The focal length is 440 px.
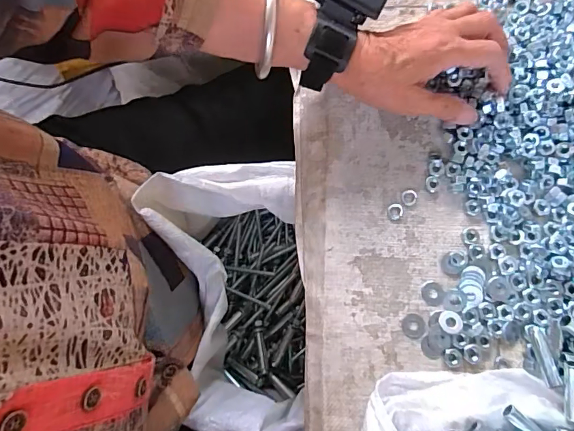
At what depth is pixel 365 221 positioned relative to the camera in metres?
0.38

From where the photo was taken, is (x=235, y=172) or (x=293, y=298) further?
(x=293, y=298)

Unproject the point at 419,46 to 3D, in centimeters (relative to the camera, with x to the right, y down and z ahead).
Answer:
(10.5, -13.3, 33.2)

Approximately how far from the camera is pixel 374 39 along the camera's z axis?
1.127ft

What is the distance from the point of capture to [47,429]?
0.788 feet

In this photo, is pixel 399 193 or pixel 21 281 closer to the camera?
pixel 21 281

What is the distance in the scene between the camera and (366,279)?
0.37 metres

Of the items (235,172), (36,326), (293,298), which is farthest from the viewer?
(293,298)

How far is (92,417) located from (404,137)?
0.31m

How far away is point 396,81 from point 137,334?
0.877 feet

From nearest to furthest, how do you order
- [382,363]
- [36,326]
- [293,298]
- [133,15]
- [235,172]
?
[36,326] → [133,15] → [382,363] → [235,172] → [293,298]

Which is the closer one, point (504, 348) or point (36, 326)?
point (36, 326)

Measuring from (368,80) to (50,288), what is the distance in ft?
0.86

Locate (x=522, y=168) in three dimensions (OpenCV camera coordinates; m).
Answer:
(0.206, -0.041, 0.362)

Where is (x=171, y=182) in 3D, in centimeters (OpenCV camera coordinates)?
(-11.3, -3.4, 44.5)

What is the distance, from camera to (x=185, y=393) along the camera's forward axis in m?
0.40

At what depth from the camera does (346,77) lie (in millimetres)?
350

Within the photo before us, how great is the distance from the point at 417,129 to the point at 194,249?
244 mm

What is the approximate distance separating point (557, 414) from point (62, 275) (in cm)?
34.8

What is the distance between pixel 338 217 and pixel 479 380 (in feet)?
0.56

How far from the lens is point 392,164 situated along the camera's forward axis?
15.18 inches

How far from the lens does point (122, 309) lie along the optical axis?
0.30 metres

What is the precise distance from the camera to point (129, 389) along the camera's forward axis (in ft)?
0.95
